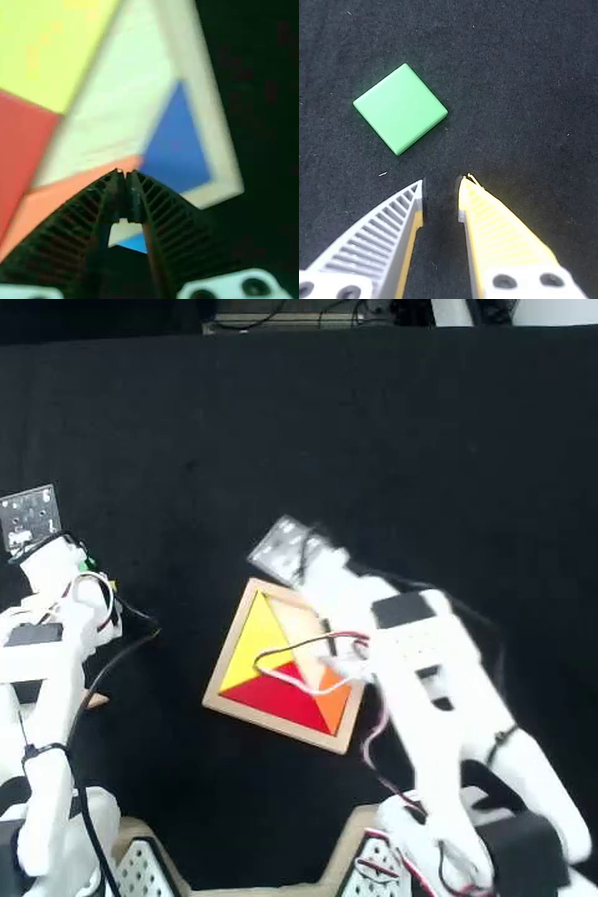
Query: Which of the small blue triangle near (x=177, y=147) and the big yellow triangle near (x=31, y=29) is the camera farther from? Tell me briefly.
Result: The small blue triangle lies farther out.
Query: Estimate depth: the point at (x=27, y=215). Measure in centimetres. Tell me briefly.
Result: It's 15.2 cm away.
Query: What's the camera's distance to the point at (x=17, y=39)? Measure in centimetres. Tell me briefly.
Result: 13.2 cm from the camera.
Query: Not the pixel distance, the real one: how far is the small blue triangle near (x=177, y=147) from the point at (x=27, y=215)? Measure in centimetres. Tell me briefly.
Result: The distance is about 7.3 cm.
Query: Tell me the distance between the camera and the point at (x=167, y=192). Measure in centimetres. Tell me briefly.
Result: Its depth is about 11.4 cm.
